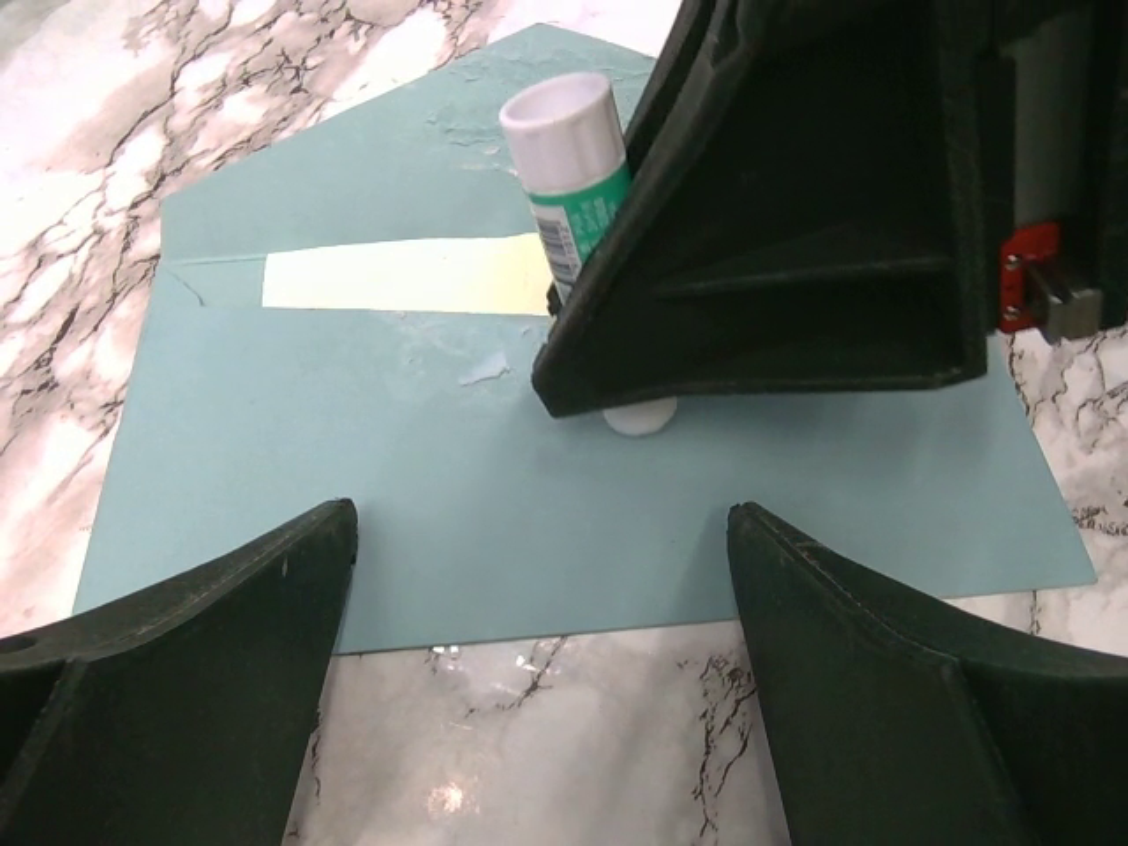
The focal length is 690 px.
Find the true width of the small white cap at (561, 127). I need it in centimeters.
1.9

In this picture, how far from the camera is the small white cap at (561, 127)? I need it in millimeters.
110

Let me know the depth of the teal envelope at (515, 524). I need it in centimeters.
15.5

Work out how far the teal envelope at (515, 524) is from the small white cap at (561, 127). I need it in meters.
0.083

